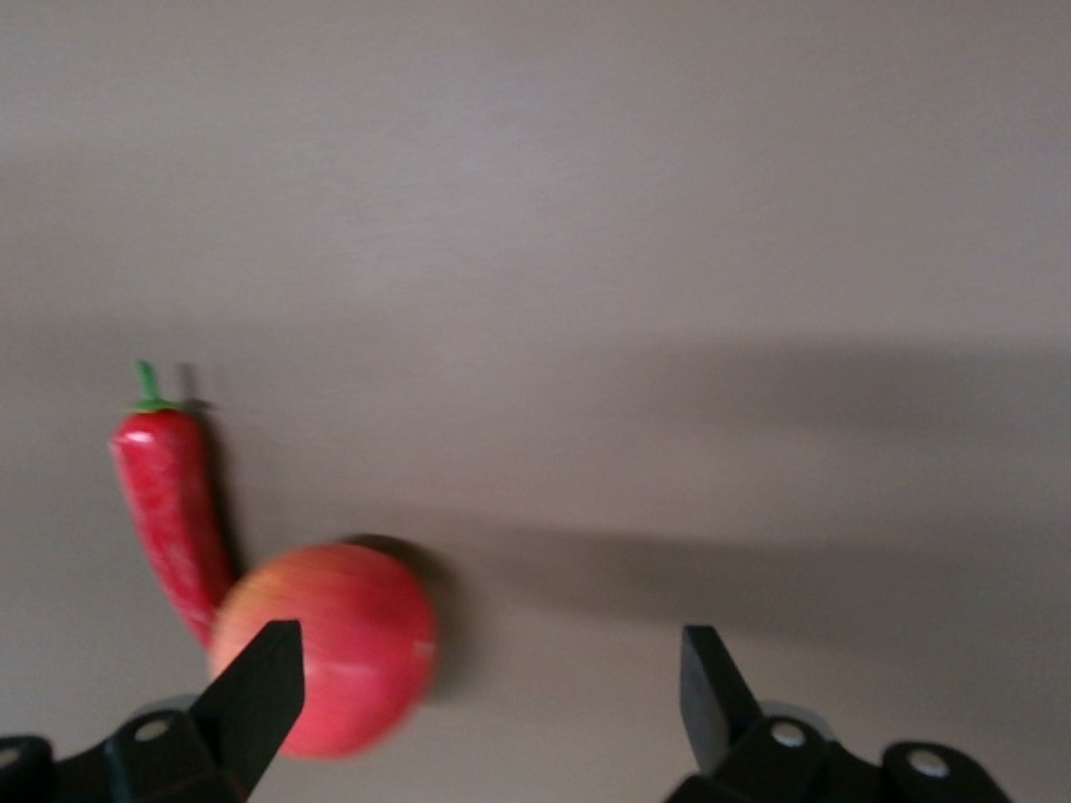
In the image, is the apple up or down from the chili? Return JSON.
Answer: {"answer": "down"}
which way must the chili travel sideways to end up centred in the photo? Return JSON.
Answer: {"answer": "right"}
